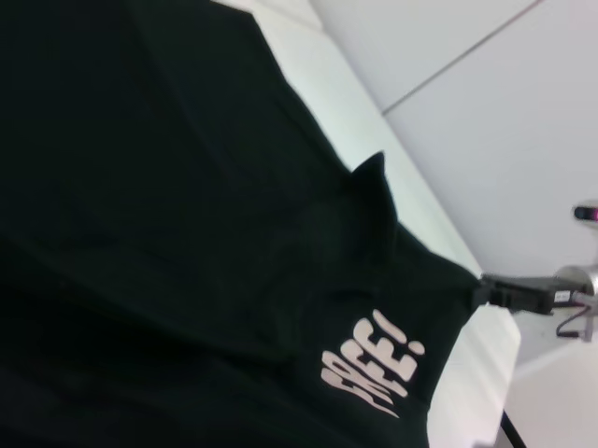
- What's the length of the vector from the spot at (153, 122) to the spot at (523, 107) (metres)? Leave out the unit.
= 0.657
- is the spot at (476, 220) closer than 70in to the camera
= Yes
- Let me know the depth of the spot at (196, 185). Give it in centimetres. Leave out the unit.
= 38.6
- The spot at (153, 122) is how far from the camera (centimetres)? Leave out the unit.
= 38.2
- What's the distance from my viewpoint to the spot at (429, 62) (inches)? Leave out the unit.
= 35.6
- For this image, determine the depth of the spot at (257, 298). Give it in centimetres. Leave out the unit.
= 37.1
